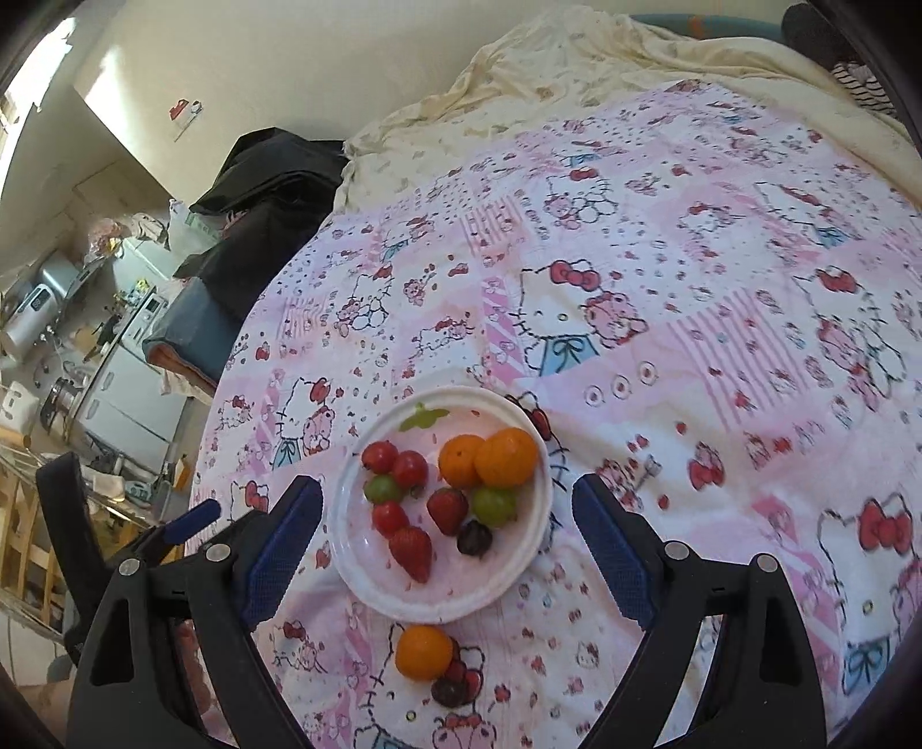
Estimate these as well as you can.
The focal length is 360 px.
If a lid made to fit the large orange at [507, 458] were put over the plate at [462, 583], would it be too small?
Answer: Yes.
Which item needs a wide doorway for the arm to carry it through, the plate at [462, 583] or the tomato at [411, 469]?
Answer: The plate.
